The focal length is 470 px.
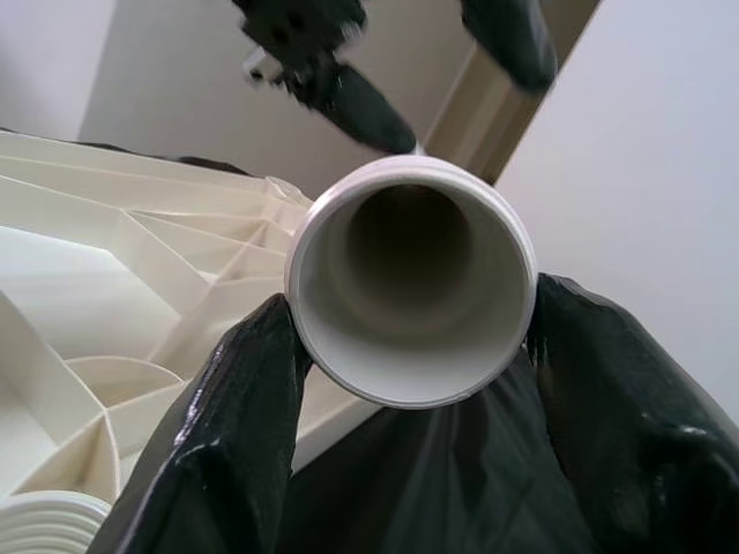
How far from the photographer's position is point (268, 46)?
0.18 m

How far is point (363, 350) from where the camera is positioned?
0.332 ft

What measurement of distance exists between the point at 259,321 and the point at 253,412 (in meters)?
0.02

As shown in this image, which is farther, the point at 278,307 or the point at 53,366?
the point at 53,366

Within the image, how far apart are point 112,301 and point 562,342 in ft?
0.89

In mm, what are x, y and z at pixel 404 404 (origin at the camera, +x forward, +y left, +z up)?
(92, -7, -26)

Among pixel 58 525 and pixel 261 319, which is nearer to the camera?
pixel 261 319

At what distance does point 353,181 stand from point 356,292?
4.1cm

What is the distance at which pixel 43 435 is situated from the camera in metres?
0.16

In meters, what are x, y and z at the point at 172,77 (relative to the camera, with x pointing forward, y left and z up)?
(0.877, 0.375, 0.366)

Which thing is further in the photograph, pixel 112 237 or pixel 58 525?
pixel 112 237

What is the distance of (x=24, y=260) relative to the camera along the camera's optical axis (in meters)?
0.27

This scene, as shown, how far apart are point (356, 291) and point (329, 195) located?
38 mm

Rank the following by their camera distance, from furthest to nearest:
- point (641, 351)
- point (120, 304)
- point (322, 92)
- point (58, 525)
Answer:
point (120, 304)
point (322, 92)
point (58, 525)
point (641, 351)

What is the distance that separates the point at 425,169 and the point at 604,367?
41mm

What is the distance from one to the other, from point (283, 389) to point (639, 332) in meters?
0.06

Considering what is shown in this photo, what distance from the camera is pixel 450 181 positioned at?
0.257 feet

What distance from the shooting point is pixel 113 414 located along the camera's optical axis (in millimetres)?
174

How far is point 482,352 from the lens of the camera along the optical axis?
95 millimetres

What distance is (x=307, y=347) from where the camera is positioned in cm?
8.8

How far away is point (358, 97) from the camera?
18.8 centimetres

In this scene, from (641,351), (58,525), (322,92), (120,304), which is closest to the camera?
(641,351)

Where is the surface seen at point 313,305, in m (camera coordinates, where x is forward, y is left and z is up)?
(0.094, 0.012, -0.007)
